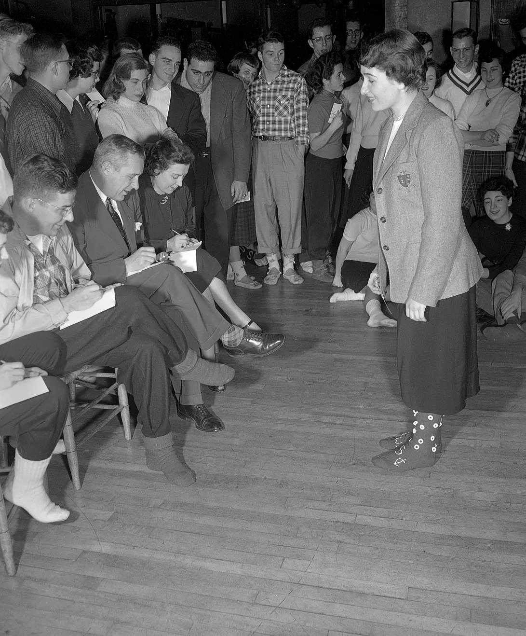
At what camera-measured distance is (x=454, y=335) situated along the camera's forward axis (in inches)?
97.5

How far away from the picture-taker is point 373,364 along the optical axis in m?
3.69

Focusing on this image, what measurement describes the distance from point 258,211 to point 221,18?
109 inches

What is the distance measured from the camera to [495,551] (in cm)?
224

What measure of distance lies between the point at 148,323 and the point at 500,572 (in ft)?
4.92

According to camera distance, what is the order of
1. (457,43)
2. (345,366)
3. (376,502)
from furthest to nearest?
(457,43), (345,366), (376,502)

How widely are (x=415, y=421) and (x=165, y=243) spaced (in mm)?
1542

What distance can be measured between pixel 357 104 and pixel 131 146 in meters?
2.69

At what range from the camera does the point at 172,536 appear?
238 cm

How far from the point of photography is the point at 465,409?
316 centimetres

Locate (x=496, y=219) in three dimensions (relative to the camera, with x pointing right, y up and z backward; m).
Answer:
(1.47, 0.62, -4.39)

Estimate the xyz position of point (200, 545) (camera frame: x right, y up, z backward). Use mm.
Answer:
(-209, -759, -2332)

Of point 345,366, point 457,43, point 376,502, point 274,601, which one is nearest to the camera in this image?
point 274,601

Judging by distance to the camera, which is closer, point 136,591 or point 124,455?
point 136,591

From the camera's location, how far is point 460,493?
2553 millimetres

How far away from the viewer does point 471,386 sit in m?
2.66

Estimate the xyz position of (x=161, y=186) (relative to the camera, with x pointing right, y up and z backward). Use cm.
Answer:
(-50, 65, -342)

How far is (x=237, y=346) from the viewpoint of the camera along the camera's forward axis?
3.73 m

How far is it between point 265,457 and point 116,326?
807 mm

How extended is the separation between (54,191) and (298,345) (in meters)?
1.87

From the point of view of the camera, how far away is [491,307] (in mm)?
4180

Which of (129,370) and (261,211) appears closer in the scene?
(129,370)

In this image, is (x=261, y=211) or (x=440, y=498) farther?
(x=261, y=211)
